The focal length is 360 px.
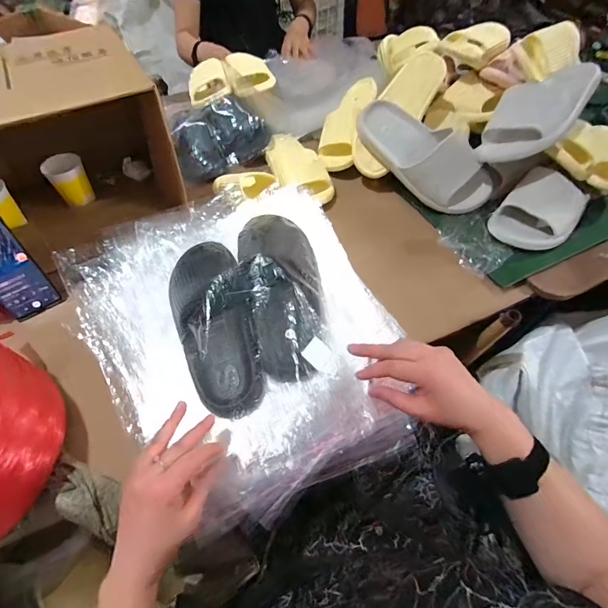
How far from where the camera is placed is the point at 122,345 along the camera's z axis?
1.601 feet

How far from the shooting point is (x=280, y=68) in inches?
40.79

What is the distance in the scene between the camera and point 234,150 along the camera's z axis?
77.0 cm

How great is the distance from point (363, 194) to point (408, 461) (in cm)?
51.0

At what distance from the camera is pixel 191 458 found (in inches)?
14.36

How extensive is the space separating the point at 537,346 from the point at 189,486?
0.61 m

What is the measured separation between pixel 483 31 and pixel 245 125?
51.8cm

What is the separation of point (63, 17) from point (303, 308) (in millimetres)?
2678

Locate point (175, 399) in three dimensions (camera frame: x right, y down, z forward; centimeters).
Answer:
(-17.3, 12.8, 46.3)

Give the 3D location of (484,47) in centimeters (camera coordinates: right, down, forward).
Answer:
(37.0, -52.8, 76.6)

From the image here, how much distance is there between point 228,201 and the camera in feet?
2.05

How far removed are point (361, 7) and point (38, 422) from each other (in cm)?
192.8

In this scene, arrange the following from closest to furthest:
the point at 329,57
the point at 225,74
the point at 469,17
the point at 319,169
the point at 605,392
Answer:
the point at 605,392 < the point at 319,169 < the point at 225,74 < the point at 329,57 < the point at 469,17

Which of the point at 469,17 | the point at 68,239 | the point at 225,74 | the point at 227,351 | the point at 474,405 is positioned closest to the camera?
the point at 474,405

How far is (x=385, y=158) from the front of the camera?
2.297ft

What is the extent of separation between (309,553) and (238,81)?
3.160 ft

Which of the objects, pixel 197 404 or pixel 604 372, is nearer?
pixel 197 404

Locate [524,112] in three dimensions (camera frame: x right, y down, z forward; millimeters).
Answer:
(362, -316, 615)

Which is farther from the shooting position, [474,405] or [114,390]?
[114,390]

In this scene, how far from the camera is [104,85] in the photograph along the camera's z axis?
49.4 centimetres

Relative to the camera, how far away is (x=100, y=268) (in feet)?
1.76

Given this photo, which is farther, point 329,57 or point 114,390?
point 329,57

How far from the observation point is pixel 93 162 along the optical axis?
2.421 ft
